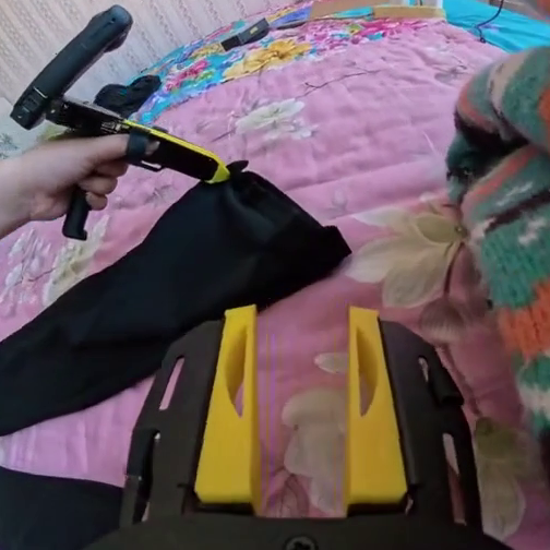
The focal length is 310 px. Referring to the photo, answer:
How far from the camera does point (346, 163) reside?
29.3 centimetres

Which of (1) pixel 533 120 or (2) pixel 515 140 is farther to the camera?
(2) pixel 515 140

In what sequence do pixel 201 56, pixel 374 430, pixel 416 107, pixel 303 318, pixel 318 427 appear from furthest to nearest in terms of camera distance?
pixel 201 56 > pixel 416 107 > pixel 303 318 > pixel 318 427 > pixel 374 430

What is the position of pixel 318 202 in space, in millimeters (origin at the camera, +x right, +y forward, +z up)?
(38, 272, 66)

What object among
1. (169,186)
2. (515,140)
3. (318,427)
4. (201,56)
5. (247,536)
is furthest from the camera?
(201,56)

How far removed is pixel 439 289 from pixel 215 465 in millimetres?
172

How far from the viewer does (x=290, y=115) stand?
388 millimetres

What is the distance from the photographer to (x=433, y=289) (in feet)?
0.595

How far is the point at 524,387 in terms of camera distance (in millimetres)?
56

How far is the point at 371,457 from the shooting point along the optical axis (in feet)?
0.197

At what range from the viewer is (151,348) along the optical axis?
0.811 ft

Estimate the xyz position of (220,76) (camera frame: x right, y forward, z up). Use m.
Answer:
(-0.141, 0.678, 0.490)

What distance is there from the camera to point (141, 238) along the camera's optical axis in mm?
366

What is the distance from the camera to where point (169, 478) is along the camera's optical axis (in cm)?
5.8

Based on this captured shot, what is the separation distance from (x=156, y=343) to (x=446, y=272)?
232 millimetres

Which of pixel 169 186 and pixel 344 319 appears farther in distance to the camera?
pixel 169 186

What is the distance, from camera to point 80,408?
0.250 m

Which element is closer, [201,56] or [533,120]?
[533,120]

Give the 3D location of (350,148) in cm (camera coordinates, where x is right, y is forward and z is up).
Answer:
(7.6, 30.3, 13.3)

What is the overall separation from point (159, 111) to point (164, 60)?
37.82 inches

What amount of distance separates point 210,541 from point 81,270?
456 mm

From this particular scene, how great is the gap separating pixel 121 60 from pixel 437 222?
1.997 m

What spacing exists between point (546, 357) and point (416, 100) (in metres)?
0.359
